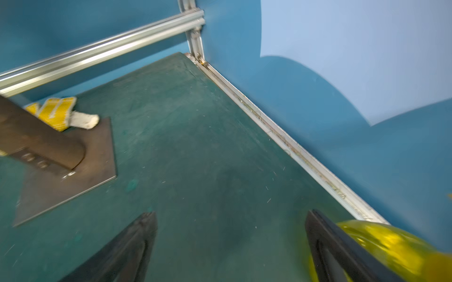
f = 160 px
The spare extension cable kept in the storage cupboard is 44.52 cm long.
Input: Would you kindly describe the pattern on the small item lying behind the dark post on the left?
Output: It has a yellow and white patterned surface that looks striped or checked.
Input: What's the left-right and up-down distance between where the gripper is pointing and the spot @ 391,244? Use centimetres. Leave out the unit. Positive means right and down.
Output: [13, 4]
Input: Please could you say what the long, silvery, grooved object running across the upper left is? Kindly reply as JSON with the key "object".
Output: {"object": "metal rail"}
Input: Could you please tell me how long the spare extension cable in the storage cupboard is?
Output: The spare extension cable is 44.52 cm long.
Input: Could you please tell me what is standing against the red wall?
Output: The wall is blue, not red.
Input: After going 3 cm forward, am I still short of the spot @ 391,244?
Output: no
